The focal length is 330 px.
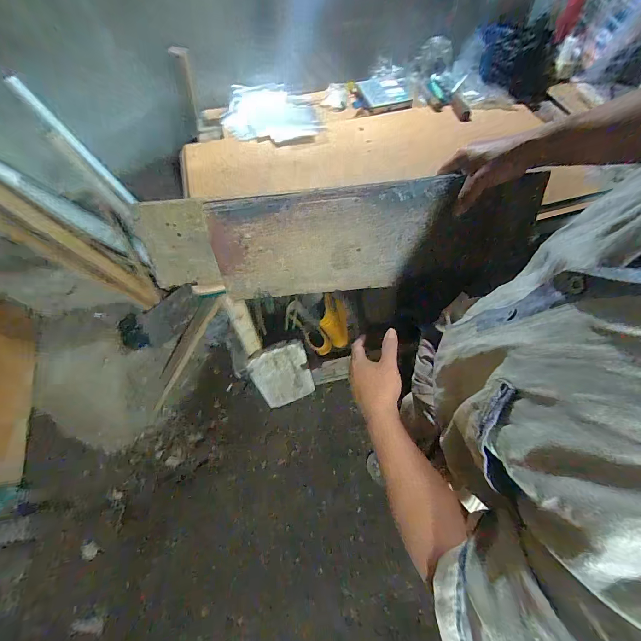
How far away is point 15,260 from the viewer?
1.438 meters

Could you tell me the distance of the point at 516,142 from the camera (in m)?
0.447

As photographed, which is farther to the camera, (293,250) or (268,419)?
(268,419)

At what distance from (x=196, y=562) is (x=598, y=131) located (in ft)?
5.332

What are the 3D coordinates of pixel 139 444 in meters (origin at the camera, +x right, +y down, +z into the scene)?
(-0.822, 0.563, 1.478)

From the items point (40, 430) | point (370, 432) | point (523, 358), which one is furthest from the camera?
point (40, 430)

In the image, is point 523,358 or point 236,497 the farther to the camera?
point 236,497

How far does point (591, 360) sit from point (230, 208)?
1.662 ft

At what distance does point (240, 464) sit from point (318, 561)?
0.440 metres

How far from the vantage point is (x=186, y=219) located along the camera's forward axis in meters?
0.578

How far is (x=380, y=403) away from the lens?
18.24 inches

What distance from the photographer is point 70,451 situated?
1.504 metres

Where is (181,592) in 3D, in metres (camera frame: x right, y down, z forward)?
(-0.500, 0.982, 1.174)

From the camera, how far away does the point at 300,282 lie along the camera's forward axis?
61.5cm

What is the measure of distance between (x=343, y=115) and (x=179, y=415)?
1405 mm

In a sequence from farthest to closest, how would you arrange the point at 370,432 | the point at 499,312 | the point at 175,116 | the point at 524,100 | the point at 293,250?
1. the point at 175,116
2. the point at 524,100
3. the point at 293,250
4. the point at 370,432
5. the point at 499,312

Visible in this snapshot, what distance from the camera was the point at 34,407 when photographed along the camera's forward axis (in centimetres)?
149.6

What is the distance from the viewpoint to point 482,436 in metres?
0.261

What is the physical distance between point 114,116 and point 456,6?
1168 mm

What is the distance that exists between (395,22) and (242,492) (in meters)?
1.784

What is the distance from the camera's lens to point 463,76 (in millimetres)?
1021

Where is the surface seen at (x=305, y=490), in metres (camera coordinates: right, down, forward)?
(-0.056, 0.661, 1.266)

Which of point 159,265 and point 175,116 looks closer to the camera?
point 159,265
